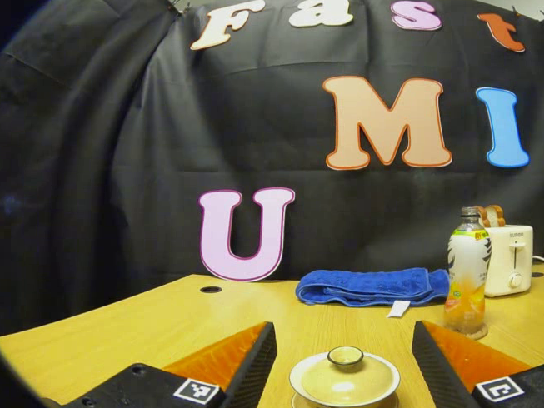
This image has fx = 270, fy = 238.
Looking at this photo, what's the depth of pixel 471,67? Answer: 56.4 centimetres
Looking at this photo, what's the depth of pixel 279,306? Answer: 50.0 centimetres
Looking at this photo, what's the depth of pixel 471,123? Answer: 57.1 centimetres
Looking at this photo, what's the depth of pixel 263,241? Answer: 74.3 centimetres
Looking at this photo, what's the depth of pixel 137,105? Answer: 80.4 centimetres
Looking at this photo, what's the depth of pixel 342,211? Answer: 68.8 centimetres
